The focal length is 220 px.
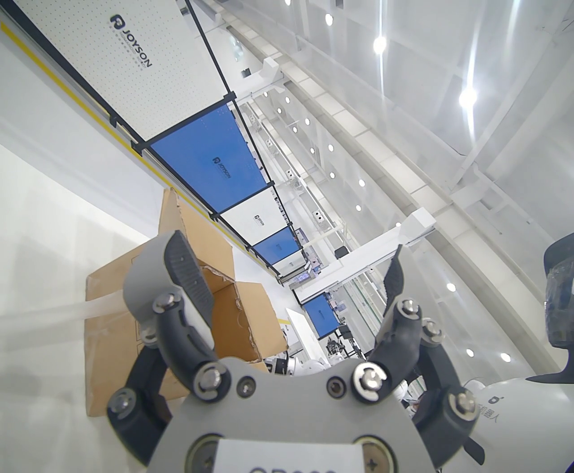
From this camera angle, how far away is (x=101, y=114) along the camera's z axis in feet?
5.80

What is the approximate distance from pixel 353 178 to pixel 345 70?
8.662ft

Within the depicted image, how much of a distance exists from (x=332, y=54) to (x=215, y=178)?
487.3 centimetres

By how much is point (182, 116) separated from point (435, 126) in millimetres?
4314

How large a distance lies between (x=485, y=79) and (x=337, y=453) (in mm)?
4468

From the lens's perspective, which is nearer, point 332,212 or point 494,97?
point 494,97

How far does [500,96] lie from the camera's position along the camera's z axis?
270.1 centimetres

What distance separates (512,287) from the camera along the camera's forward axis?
145.20 inches

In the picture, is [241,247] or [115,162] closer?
[115,162]

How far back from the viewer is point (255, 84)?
6.34 metres

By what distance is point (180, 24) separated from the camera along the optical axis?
1.58 meters

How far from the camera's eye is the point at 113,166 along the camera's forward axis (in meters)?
1.66

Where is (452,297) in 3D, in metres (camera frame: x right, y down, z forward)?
(3.770, 1.444, 4.897)

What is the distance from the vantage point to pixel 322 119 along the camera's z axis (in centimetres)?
624.8

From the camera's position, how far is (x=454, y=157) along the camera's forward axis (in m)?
3.91

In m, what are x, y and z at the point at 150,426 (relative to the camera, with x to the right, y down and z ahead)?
(-0.043, 0.057, 0.060)

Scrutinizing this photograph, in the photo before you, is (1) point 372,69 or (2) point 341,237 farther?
(2) point 341,237
